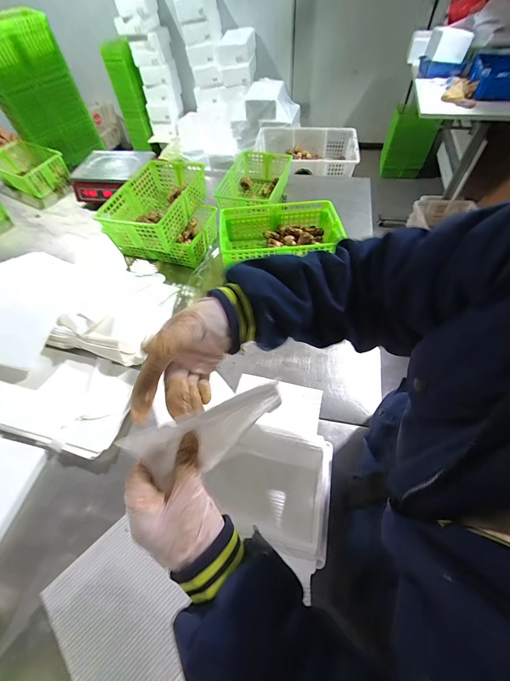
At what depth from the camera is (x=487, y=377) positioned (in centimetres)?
18.5

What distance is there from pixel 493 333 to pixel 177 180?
1018mm

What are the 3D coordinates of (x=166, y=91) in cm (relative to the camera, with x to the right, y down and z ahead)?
(-65.8, -184.4, 208.3)

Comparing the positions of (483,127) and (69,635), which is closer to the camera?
(69,635)

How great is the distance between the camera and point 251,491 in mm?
515

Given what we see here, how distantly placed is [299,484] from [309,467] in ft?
0.108

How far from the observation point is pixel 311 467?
1.723 ft

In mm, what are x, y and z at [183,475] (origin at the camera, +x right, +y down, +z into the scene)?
(-67, 125, 261)

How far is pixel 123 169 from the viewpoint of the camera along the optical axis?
1194 mm

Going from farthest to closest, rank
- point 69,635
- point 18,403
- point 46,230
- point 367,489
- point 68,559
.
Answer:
point 46,230, point 18,403, point 68,559, point 69,635, point 367,489

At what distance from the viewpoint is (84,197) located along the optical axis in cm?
112.4

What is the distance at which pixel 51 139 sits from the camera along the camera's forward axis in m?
1.335

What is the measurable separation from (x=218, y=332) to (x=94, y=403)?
0.533m

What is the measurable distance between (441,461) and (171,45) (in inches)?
109.71

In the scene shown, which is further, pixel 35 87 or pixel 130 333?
pixel 35 87

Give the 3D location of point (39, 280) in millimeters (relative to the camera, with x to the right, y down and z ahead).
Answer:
(-707, -198, 923)

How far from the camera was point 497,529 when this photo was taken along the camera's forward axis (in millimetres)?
171

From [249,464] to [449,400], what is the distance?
40.9cm

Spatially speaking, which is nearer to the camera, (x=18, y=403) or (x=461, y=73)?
(x=18, y=403)

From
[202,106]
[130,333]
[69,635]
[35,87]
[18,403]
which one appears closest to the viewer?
[69,635]

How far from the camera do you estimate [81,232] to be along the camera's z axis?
1092mm

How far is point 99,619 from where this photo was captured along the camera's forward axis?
484 mm

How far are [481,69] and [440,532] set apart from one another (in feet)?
6.605
